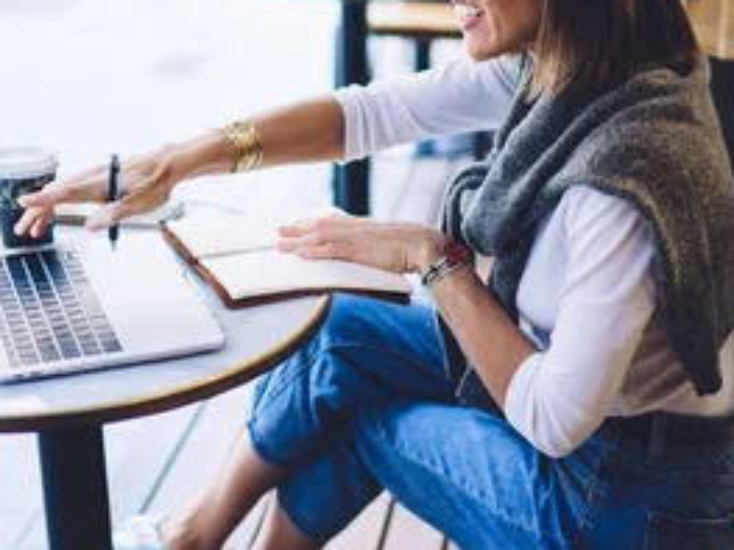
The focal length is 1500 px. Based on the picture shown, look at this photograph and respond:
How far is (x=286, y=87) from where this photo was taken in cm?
543

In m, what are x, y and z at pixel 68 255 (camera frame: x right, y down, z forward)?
(-0.36, -0.02, 1.86)

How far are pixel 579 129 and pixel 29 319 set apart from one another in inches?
25.2

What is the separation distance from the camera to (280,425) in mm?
2058

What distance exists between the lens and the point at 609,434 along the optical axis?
67.9 inches

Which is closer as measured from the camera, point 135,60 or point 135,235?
point 135,235

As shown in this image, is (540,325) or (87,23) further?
(87,23)

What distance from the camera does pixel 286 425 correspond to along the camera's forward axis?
2052 millimetres

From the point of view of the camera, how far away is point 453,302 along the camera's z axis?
173 centimetres

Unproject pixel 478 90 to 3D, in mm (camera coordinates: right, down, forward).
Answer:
(161, -267, 2163)

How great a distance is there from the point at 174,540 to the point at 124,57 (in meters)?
3.81

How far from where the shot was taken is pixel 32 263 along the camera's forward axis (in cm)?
184

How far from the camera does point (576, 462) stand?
1727mm

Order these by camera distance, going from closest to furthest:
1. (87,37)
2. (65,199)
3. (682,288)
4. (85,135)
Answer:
(682,288) < (65,199) < (85,135) < (87,37)

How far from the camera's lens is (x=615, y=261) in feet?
5.18

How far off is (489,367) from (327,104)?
63 cm

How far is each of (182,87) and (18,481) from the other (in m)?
2.62

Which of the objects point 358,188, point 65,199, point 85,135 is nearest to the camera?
point 65,199

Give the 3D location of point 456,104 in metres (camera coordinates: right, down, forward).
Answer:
(0.13, -0.25, 2.18)

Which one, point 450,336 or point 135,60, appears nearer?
point 450,336

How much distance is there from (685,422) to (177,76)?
4081 mm

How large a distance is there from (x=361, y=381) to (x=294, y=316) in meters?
0.29

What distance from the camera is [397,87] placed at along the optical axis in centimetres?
219
